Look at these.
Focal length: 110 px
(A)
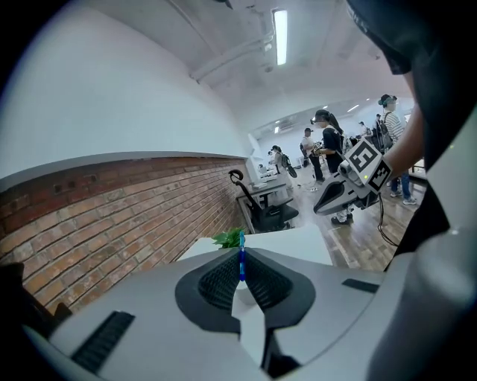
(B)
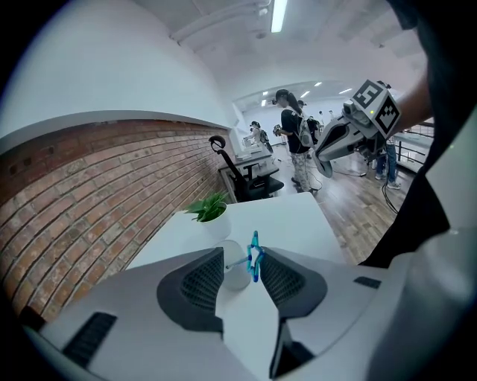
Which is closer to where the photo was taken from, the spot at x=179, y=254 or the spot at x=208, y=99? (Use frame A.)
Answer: The spot at x=179, y=254
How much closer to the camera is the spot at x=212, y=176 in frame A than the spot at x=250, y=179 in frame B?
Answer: 0.38 metres
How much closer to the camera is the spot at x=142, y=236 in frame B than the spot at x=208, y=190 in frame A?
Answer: 0.73 metres
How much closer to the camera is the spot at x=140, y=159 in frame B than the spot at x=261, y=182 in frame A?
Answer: 1.63 metres
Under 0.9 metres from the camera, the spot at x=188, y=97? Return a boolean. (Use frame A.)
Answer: False
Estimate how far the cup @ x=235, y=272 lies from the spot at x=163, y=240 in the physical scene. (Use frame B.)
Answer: ~0.48 metres
